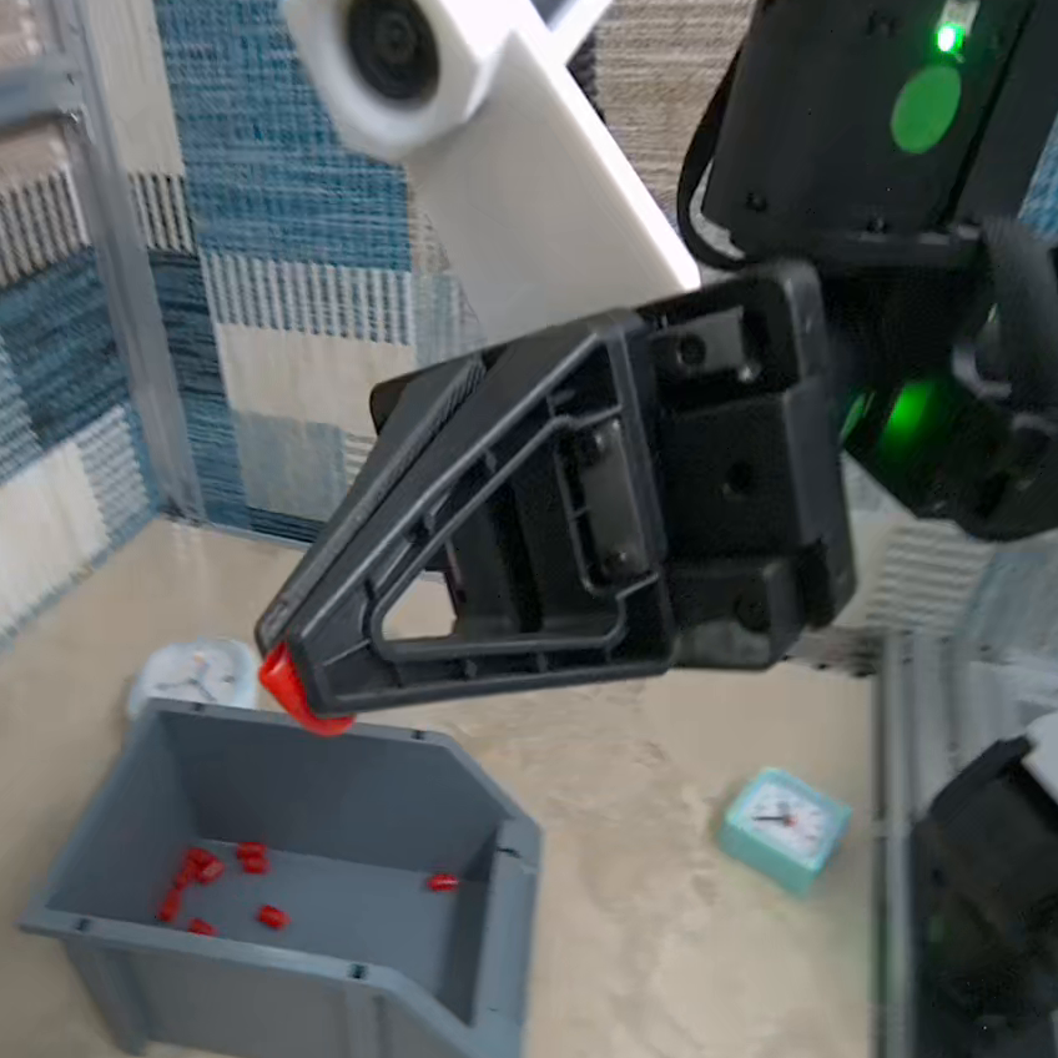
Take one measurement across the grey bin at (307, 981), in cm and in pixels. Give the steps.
Physical size ≈ 25.4 cm
Edge pixels: (52, 872), (534, 934)
Apparent size = √((534 − 52)² + (934 − 872)²) = 486 px
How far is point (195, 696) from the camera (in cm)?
64.6
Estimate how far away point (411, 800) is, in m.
0.515
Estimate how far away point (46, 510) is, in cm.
79.4
